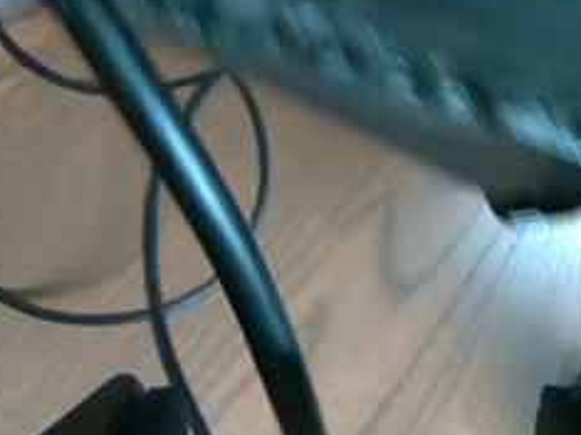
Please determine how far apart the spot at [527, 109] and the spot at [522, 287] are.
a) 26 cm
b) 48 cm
b) 48 cm
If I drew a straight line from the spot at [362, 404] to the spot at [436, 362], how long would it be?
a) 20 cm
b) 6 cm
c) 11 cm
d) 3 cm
b) 6 cm
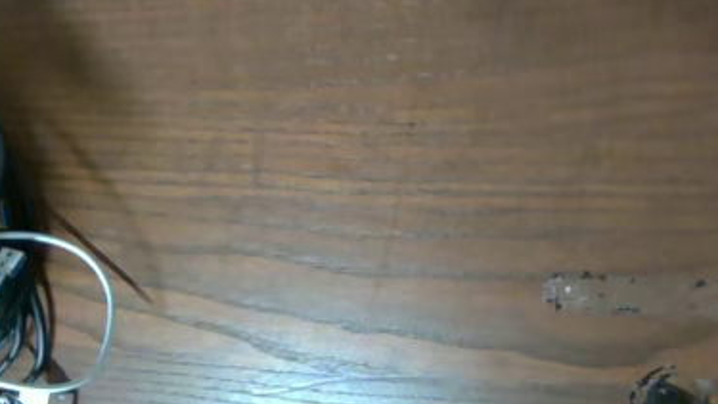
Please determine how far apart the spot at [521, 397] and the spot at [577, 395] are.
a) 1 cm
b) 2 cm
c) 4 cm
b) 2 cm
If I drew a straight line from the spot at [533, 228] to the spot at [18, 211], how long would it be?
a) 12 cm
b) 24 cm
b) 24 cm
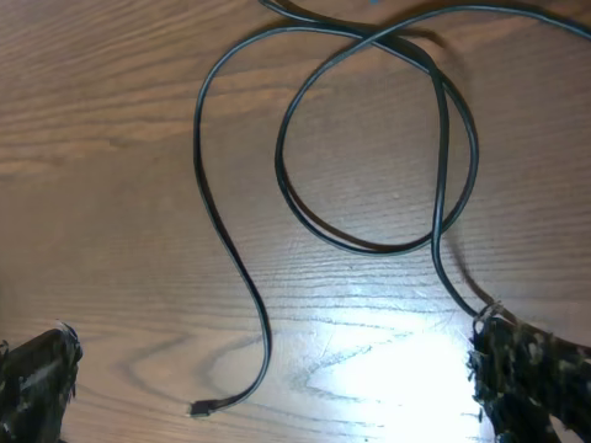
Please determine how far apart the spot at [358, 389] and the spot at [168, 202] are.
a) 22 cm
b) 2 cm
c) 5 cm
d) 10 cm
a) 22 cm
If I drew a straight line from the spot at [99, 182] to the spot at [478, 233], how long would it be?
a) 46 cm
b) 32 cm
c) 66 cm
b) 32 cm
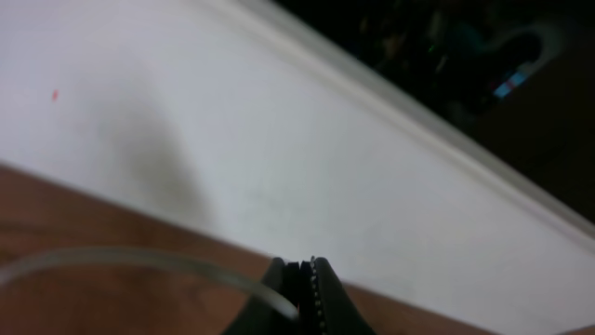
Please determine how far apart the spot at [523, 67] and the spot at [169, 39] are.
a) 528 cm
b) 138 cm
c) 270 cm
b) 138 cm
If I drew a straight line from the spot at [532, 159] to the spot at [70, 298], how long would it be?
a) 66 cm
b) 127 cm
b) 127 cm
